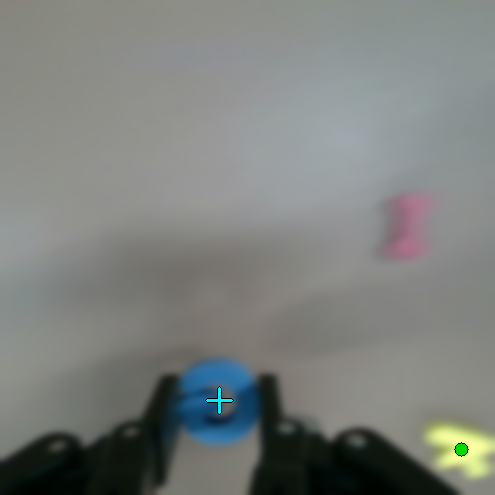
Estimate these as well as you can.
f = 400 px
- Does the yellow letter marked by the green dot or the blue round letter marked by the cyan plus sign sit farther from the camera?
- The yellow letter
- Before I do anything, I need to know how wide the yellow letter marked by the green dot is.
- Roughly 0.9 inches
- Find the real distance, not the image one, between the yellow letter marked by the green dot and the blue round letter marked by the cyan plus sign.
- Roughly 5.6 inches
